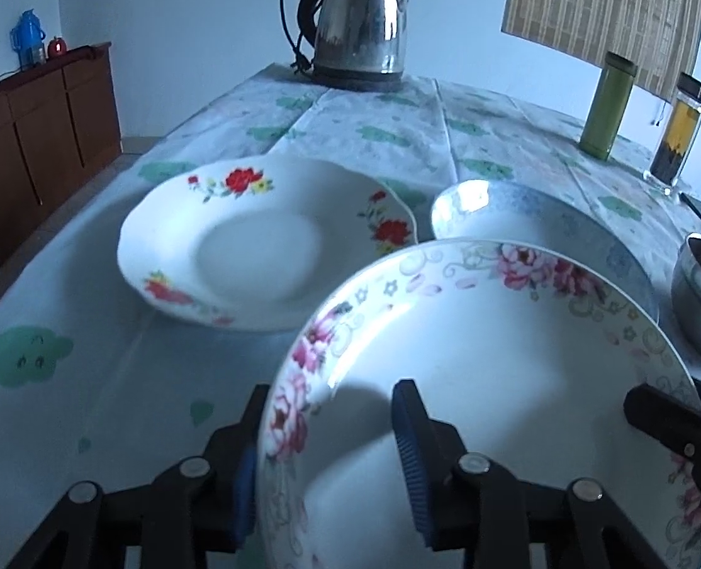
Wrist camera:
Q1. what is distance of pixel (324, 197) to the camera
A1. I'd say 0.273 meters.

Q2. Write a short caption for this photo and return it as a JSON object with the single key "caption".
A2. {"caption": "Black grippers near floral dishes on a table covered with a patterned cloth"}

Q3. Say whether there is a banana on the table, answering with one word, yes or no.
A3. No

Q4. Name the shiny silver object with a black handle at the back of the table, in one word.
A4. Kettle

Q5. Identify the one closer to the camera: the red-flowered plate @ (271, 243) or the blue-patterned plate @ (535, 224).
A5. Looks like the red-flowered plate.

